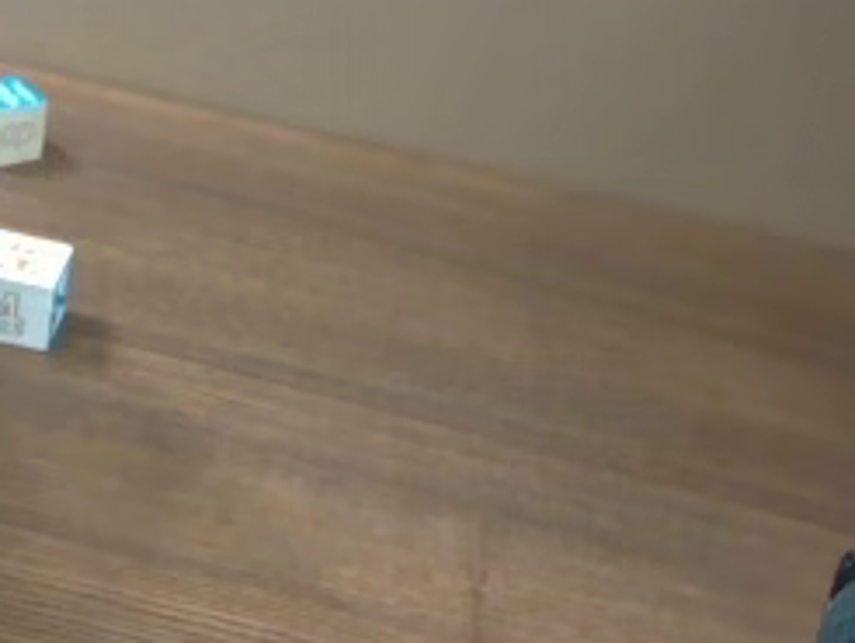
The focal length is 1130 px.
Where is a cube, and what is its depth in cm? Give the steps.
Location: (22, 269)
Edges: (10, 341), (30, 238)
Size in pixels = sqrt((30 - 10)^2 + (341 - 238)^2) = 105 px
Physical size ≈ 3.7 cm
Distance from the camera = focal length * physical size / size in pixels = 1130 * 3.7 / 105 = 39.8 cm
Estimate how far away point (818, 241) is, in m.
0.637
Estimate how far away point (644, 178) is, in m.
0.633
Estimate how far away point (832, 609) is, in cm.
9.4
